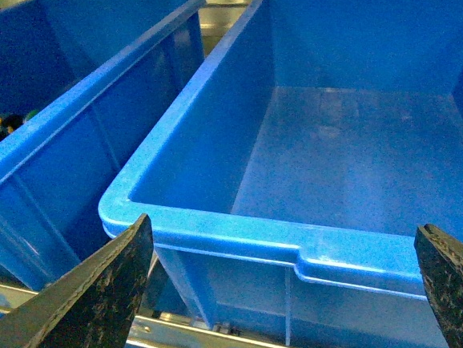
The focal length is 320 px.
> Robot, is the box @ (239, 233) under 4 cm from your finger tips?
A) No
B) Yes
A) No
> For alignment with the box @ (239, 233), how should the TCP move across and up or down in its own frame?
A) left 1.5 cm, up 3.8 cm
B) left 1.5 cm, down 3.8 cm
B) left 1.5 cm, down 3.8 cm
